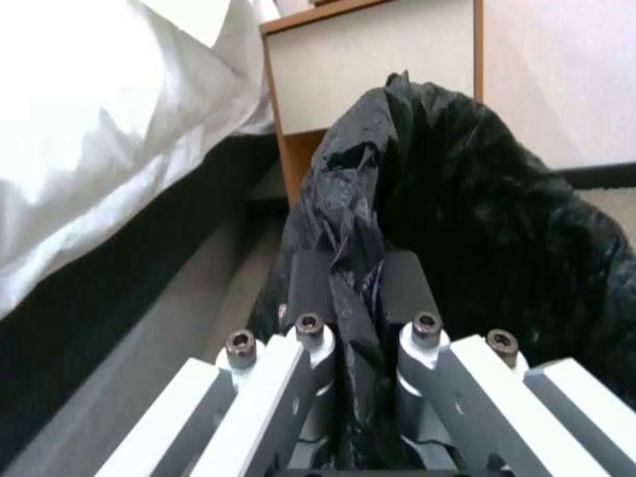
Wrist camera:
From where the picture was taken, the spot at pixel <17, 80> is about 12 in away.
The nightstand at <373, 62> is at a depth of 24 in.
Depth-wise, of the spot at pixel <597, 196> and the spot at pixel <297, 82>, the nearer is the spot at pixel <297, 82>.
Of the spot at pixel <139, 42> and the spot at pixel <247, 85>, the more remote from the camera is the spot at pixel <247, 85>.
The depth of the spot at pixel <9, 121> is 11 in.
